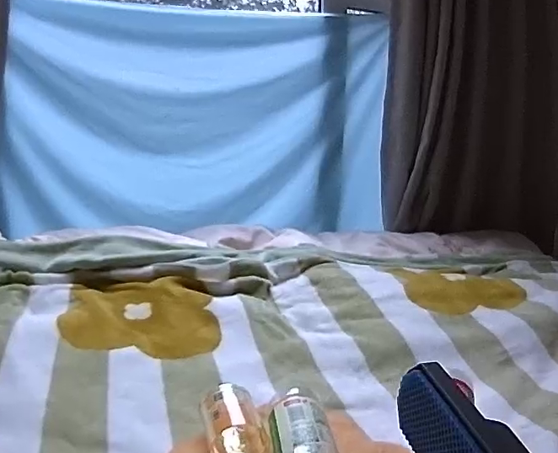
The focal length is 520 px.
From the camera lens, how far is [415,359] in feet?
2.358

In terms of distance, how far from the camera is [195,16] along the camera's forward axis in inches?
50.74

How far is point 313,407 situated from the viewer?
51.7cm

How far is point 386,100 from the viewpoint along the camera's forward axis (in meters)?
1.401

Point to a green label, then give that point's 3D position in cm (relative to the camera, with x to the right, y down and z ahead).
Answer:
[303, 445], at (2.9, 20.4, 45.9)

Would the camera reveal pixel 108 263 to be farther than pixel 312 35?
No

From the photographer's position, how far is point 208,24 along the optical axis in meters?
1.306

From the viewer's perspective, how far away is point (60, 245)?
35.61 inches

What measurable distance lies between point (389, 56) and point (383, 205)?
0.420 metres

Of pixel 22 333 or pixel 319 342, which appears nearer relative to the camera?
pixel 22 333

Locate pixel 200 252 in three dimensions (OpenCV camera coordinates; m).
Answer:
(-0.143, 0.046, 0.940)

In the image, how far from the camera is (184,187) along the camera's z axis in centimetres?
137.2

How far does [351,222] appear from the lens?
1583mm

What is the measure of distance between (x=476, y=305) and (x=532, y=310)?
10.3 centimetres

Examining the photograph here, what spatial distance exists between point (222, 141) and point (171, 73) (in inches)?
9.08

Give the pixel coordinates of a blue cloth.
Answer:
[193,121]

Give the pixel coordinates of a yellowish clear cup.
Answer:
(233, 429)

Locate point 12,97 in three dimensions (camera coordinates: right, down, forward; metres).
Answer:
(-0.657, -0.329, 1.152)

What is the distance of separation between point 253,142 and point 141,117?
0.317 metres

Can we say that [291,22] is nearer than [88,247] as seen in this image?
No
